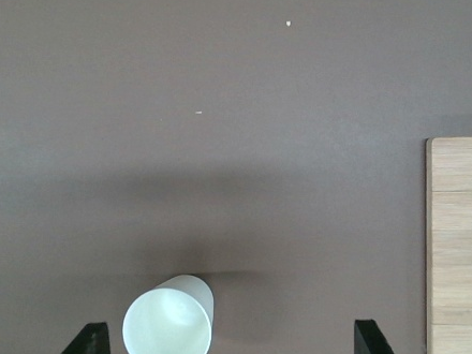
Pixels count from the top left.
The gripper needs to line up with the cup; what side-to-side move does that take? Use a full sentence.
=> The off-center distance of the cup from the gripper centerline is 80 mm to the left.
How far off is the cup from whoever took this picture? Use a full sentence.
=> Looking through the camera, the cup is about 417 mm away.
